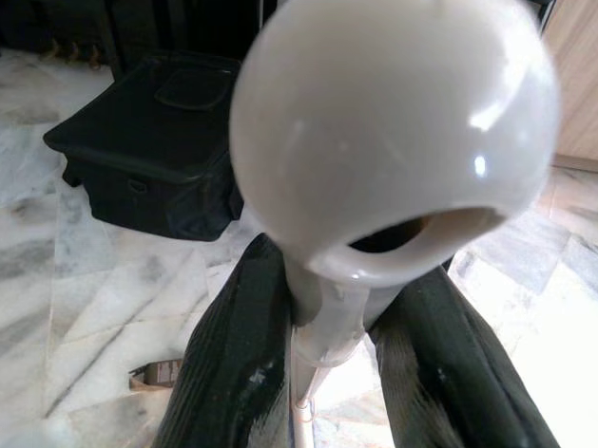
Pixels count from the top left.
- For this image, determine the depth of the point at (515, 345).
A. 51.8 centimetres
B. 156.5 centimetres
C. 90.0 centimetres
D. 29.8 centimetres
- C
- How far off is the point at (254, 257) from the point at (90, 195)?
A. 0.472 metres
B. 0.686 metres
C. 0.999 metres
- C
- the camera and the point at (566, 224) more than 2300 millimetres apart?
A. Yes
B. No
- B
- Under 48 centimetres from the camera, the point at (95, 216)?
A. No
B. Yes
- A
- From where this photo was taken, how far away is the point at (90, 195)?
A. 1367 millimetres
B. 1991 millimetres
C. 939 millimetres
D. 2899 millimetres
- C
